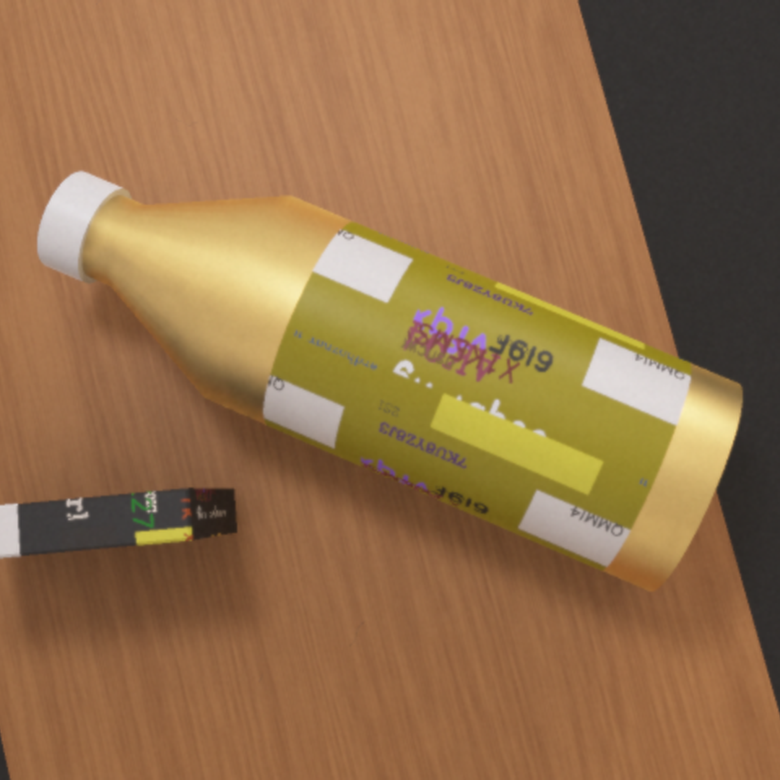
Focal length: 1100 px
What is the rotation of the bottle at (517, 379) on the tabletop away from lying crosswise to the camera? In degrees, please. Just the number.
24
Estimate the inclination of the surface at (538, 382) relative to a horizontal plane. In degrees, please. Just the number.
13
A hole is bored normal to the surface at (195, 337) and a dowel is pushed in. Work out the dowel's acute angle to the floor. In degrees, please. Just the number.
47
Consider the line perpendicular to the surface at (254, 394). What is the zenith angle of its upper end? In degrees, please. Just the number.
53
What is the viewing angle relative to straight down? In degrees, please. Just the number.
7
